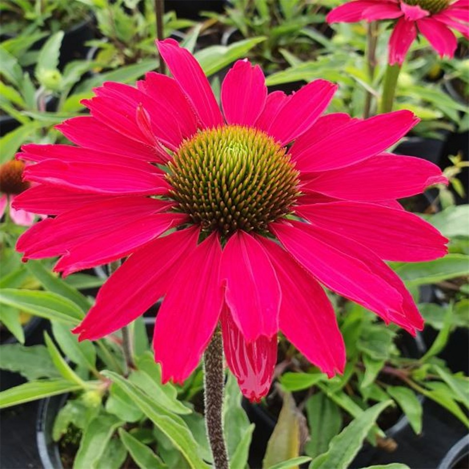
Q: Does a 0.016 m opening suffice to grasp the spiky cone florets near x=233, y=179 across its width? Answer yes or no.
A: No.
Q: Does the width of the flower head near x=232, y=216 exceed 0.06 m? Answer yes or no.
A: Yes.
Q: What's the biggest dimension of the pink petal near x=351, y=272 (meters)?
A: 0.041 m.
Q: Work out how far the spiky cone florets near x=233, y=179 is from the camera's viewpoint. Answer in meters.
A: 0.224 m.
